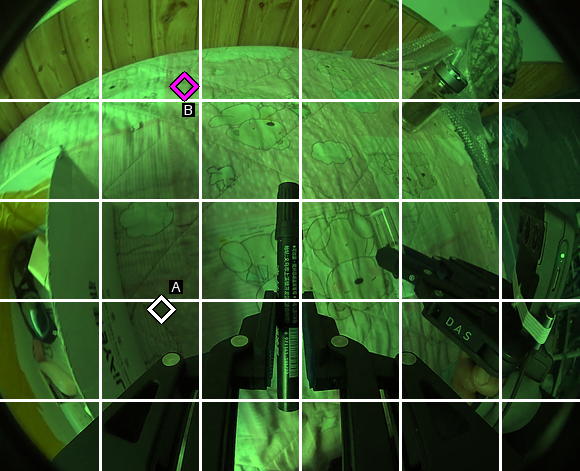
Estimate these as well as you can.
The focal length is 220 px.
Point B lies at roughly 27 centimetres from the camera.
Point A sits 19 centimetres from the camera.
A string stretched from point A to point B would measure 33 centimetres.
